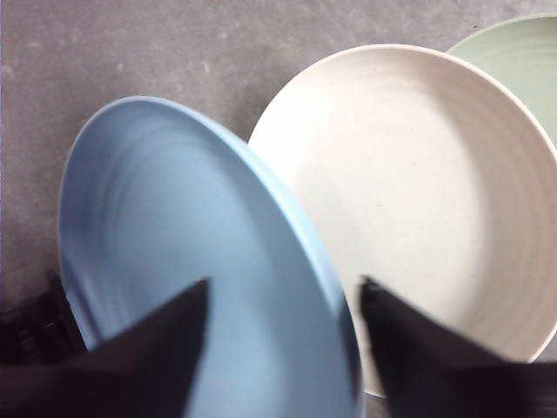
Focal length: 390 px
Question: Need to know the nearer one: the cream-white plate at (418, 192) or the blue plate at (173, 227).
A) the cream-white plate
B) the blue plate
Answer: B

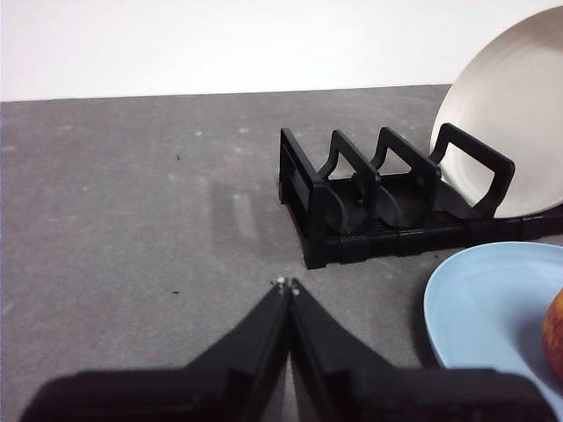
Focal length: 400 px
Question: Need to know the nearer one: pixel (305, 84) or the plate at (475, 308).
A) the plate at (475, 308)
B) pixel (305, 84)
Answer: A

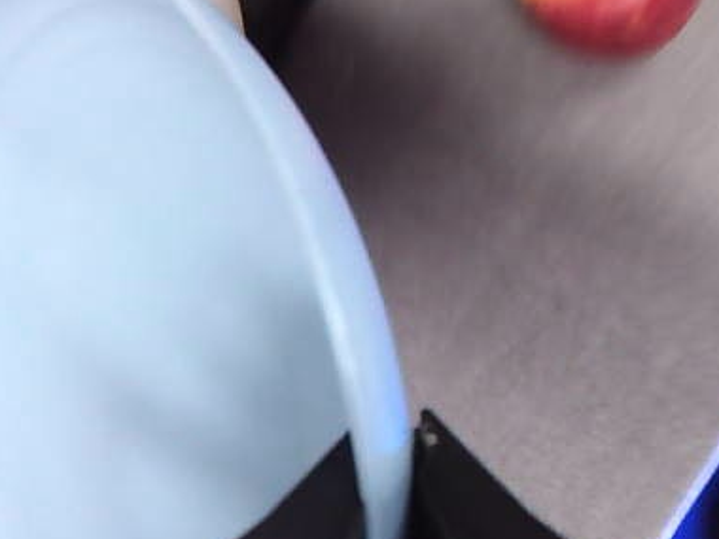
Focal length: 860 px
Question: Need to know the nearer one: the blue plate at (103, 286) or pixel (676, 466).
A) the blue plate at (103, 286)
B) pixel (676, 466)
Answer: A

